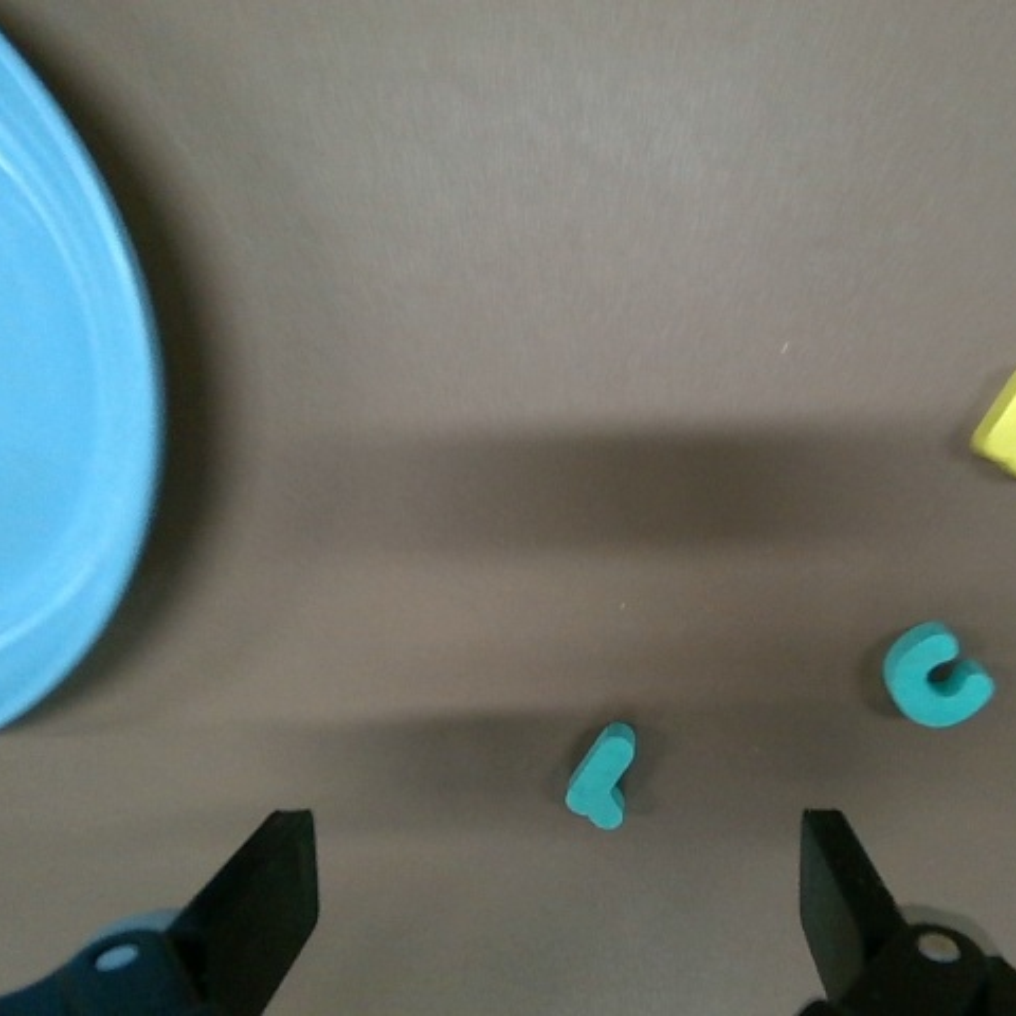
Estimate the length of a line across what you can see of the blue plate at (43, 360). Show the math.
Physical span ~ 13.1 cm
Opposite edges: (44, 92), (44, 695)
Span in the image = 695 - 92 = 603 px
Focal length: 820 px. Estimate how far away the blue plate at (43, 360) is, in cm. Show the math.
Distance = focal length * physical span / span in the image = 820 * 13.1 / 603 = 17.8 cm
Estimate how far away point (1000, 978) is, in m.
0.101
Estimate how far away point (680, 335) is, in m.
0.192
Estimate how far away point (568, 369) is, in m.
0.194
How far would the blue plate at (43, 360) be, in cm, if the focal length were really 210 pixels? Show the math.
Distance = focal length * physical span / span in the image = 210 * 13.1 / 603 = 4.6 cm
